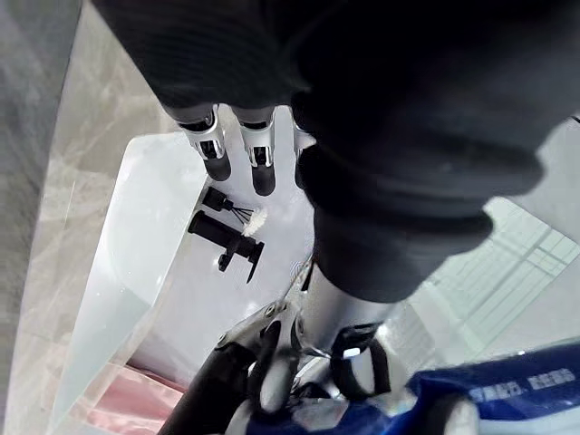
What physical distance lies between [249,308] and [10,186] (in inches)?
25.19

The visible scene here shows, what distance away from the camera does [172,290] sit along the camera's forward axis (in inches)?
27.62

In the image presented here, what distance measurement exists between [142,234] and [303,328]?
20.88 inches

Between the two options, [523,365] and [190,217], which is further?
[190,217]

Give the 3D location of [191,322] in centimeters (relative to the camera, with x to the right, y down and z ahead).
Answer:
(-28.7, 25.6, 74.1)

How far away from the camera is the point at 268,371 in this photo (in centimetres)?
8.0

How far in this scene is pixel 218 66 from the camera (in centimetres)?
6.6

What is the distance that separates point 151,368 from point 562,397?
0.96 meters

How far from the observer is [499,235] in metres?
0.67

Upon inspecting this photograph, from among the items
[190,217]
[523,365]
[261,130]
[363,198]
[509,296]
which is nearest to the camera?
[363,198]

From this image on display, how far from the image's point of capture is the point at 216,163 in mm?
157

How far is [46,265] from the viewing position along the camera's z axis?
170mm

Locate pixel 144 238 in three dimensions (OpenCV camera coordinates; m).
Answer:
(-0.295, 0.021, 0.526)

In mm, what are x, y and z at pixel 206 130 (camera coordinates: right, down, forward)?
(-42, -45, 126)

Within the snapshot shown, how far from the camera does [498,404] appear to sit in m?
0.07

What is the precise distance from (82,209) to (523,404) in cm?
23.4

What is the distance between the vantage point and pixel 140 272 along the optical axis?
558 millimetres

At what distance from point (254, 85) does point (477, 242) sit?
6.6 cm

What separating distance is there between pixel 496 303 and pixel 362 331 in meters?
0.88

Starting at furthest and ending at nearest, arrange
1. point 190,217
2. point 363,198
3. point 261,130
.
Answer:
point 190,217 → point 261,130 → point 363,198

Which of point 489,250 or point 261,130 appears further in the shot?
point 489,250

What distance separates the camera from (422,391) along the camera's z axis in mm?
75

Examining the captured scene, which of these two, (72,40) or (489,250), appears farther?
(489,250)
